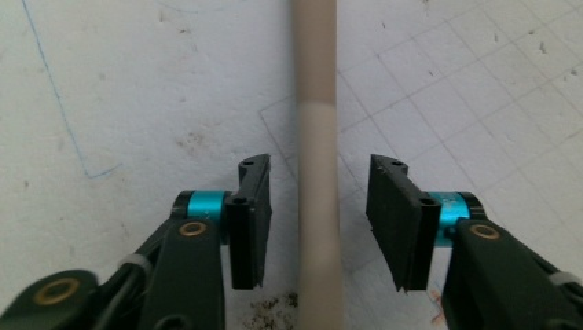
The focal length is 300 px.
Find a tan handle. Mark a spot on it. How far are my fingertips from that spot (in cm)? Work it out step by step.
Where the fingertips would meet: pixel (317, 184), depth ~ 11.4 cm
Tan handle: pixel (316, 171), depth ~ 9.4 cm
Ahead = object depth - fingertip depth = 9.4 - 11.4 = -2.0 cm
Right of the fingertips ~ -0.2 cm
Down from the fingertips ~ -0.5 cm
Total distance = sqrt(ahead**2 + right**2 + down**2) = sqrt((-2.0)**2 + (-0.2)**2 + (-0.5)**2) = 2.1 cm
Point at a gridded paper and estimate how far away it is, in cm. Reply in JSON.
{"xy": [481, 103], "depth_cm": 12.5}
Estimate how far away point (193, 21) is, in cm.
13.8
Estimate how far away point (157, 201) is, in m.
0.111
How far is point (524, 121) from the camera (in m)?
0.123
